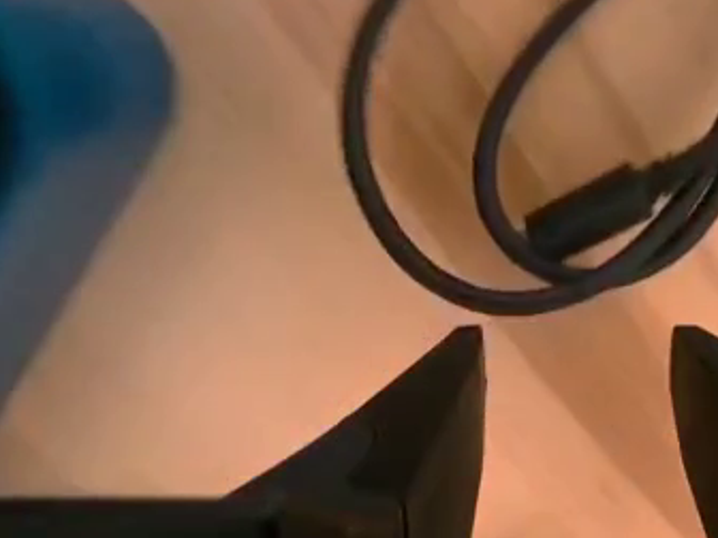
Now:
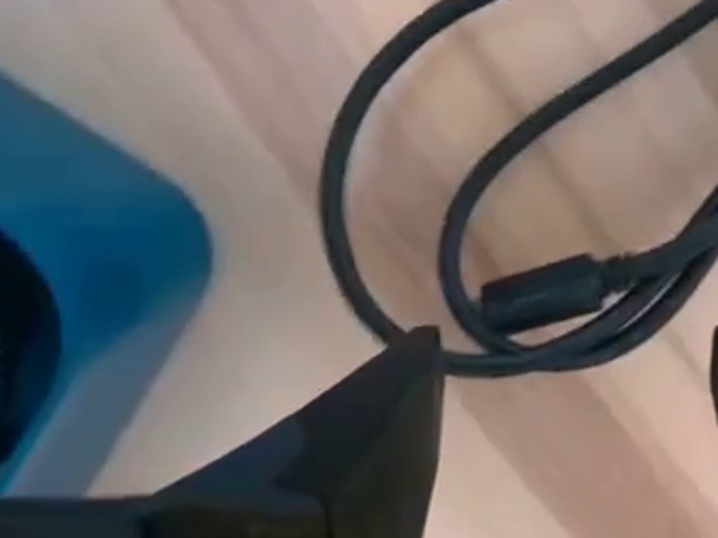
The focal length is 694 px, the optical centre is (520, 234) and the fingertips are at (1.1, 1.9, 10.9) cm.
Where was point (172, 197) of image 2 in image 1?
[126, 14]
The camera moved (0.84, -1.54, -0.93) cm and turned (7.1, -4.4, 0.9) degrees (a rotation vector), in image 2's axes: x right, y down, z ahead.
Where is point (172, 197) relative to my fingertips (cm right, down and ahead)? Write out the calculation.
Match in image 1: (126, 14)
Lens distortion: small
Corrected for the turn = (126, 14) rotated by (-7.1, 4.4, -0.9) degrees = (201, 117)
Disparity in y = 117 - 197 = -80 px
Pixels from centre = 117 - 234 = -117 px
Depth = (focal length * move down - pixels from centre * move ahead) / disparity = (694 * (-1.54) - (-117) * (-0.93)) / (-80) = (-1068.76 - 108.81) / (-80) = -1177.57 / (-80) = 14.7 cm
Right of the camera = (x - centre x) * depth / focal length = (172 - 520) * 14.7 / 694 = -7.4 cm
Down from the camera = (y - centre y) * depth / focal length = (197 - 234) * 14.7 / 694 = -0.8 cm
From the fingertips = (right, down, depth) - fingertips = (-7.4, -0.8, 14.7) - (1.1, 1.9, 10.9) = (-8.5, -2.7, 3.8) cm
Would the fingertips close on that exact spot? no
